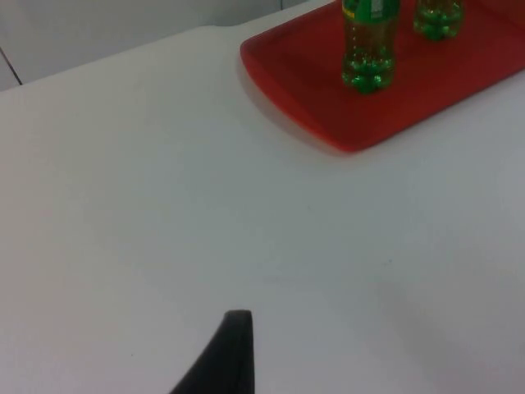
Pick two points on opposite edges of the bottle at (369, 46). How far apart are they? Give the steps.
True span ≈ 5.3 cm
Endpoints: (345, 46), (393, 46)
Span in the image = 393 − 345 = 48 px
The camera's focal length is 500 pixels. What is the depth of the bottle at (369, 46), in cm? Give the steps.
Depth = focal length × true span / span in the image = 500 × 5.3 / 48 = 55.2 cm
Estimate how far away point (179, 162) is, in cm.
57.0
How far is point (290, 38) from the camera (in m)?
0.695
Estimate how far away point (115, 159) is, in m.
0.585
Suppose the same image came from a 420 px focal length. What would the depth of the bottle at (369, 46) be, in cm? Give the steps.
Depth = focal length × true span / span in the image = 420 × 5.3 / 48 = 46.4 cm
